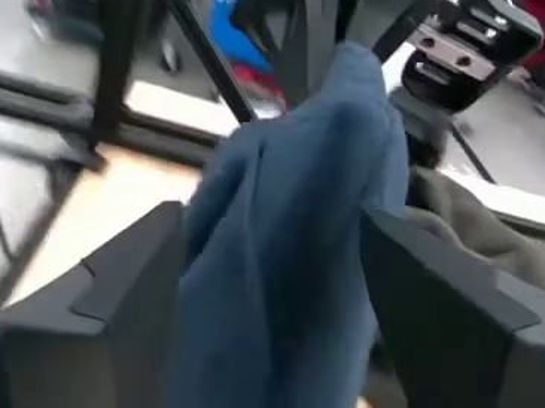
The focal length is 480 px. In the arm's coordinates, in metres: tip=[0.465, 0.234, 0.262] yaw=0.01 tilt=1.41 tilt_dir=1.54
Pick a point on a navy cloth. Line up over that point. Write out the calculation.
Navy cloth: at (301, 200)
Where the gripper would land: (271, 238)
Gap right in the picture ≈ 0.005 m
Gap up in the picture ≈ 0.006 m
Picture right, in the arm's axes = (cos(yaw), sin(yaw)) = (cos(0.01), sin(0.01)) = (1.000, 0.010)
Picture up, in the arm's axes = (-sin(yaw), cos(yaw)) = (-0.010, 1.000)
Move = gap right × picture right + gap up × picture up = 0.005 × (1.000, 0.010) + 0.006 × (-0.010, 1.000) = (0.005, 0.006) m
Target = tip + move = (0.465, 0.234) + (0.005, 0.006) = (0.470, 0.240) m
Distance to move = √(0.005² + 0.006²) = 0.008 m
Lined up before moving (within 0.02 m)? 0.008 < 0.02, so yes
